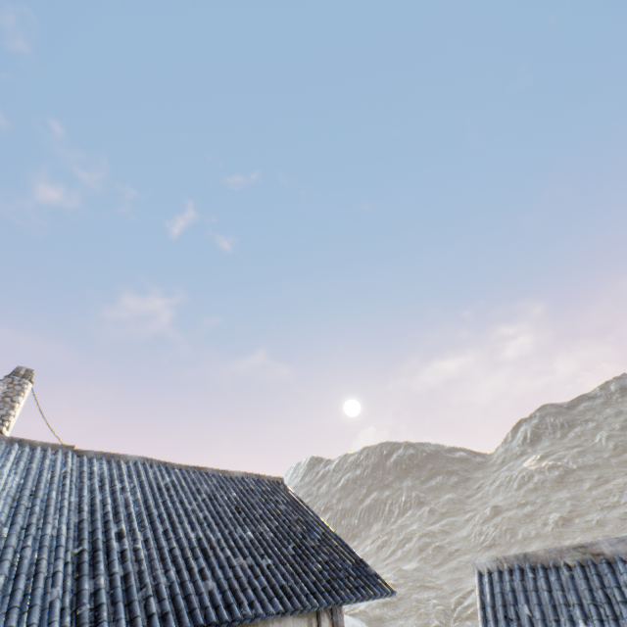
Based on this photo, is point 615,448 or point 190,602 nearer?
point 190,602

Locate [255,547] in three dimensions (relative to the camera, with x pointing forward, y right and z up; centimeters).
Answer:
(609, -113, -454)

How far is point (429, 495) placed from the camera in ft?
258

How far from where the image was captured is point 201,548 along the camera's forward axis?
546 centimetres

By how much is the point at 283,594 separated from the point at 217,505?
2.51m

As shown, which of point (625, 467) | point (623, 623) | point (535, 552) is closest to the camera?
point (623, 623)

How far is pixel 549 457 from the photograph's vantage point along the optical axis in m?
71.1

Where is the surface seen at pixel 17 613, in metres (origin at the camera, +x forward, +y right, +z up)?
(3.25, -3.07, -3.11)

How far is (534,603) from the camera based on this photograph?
4992 mm

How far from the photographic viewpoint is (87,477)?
245 inches

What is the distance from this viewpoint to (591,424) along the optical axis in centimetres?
7875

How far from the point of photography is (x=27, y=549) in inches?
158

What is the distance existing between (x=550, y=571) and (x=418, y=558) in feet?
191

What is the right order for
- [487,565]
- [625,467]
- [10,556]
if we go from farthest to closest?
1. [625,467]
2. [487,565]
3. [10,556]

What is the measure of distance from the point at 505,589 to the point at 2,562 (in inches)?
294

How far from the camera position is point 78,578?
399 centimetres

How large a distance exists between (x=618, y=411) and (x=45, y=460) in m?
110

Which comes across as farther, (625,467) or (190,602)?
(625,467)

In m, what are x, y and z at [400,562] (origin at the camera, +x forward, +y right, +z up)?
(52.03, 14.39, -41.38)

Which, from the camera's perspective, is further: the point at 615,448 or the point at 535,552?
the point at 615,448

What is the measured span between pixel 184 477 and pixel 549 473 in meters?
79.4

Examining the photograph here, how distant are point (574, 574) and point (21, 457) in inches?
387

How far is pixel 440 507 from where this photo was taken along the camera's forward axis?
70.1 m
